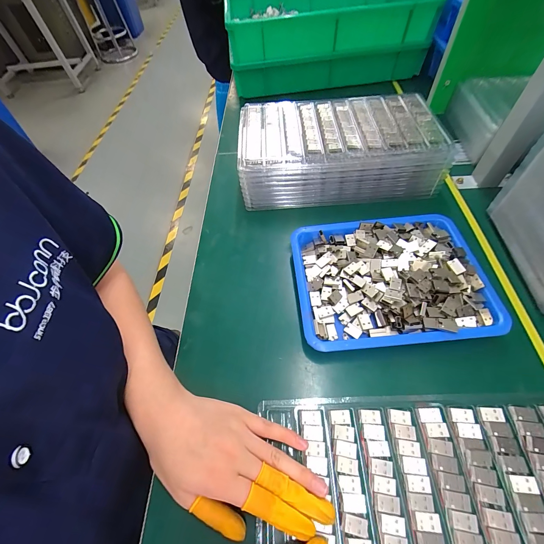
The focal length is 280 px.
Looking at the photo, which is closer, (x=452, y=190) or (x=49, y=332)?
(x=49, y=332)

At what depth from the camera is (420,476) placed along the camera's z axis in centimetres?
23.7

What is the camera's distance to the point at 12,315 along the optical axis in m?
0.168

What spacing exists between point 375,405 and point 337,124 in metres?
0.389

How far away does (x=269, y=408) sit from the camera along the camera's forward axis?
28.1cm

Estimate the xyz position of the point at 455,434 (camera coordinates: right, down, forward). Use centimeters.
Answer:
(16.7, 14.8, 25.4)

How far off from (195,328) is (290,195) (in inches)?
9.42

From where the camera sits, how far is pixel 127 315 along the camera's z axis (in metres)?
0.311

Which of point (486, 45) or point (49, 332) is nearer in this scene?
point (49, 332)

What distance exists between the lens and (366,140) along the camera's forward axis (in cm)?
39.2

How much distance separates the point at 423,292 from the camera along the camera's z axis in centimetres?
30.5

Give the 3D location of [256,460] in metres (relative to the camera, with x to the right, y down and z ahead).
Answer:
(-0.013, 0.160, 0.236)

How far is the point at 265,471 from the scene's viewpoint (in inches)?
9.16

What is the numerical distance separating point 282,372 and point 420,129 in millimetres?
383

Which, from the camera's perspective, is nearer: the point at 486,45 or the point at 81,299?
the point at 81,299

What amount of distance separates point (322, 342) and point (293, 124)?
13.53 inches

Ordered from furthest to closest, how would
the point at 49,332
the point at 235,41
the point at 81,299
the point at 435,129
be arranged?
1. the point at 235,41
2. the point at 435,129
3. the point at 81,299
4. the point at 49,332

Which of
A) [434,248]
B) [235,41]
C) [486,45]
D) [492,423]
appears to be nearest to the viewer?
[492,423]

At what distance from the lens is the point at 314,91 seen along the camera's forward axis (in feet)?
2.250

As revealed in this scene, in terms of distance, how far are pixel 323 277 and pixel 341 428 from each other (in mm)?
161

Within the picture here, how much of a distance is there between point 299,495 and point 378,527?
0.068m

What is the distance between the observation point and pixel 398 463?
24.7cm

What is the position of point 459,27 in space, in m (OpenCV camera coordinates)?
(0.316, -0.412, 0.471)
